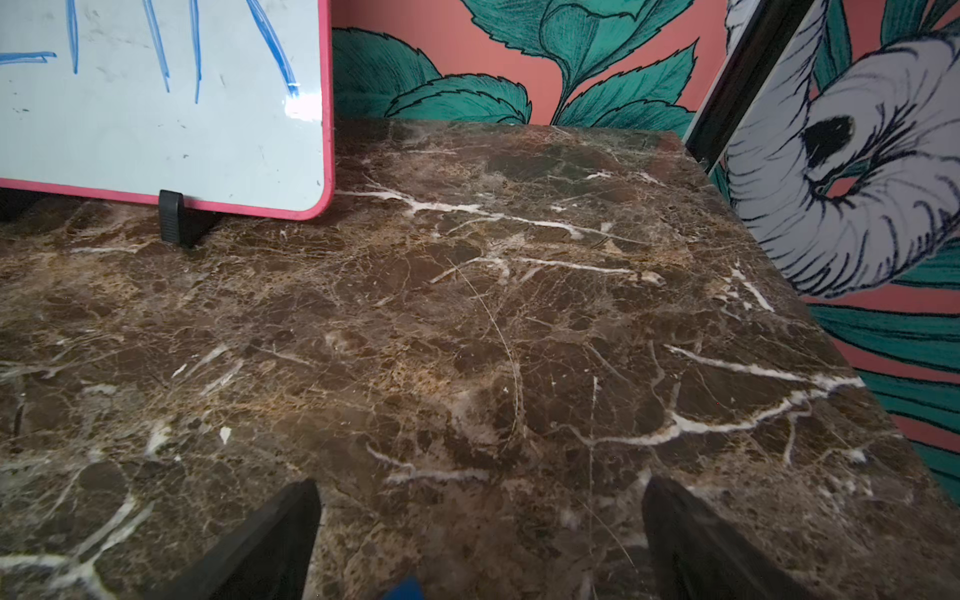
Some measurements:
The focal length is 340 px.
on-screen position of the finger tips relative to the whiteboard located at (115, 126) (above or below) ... below
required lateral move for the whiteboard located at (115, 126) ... left
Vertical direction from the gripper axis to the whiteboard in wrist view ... up
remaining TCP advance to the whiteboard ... 173 millimeters
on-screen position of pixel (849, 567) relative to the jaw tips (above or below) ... below
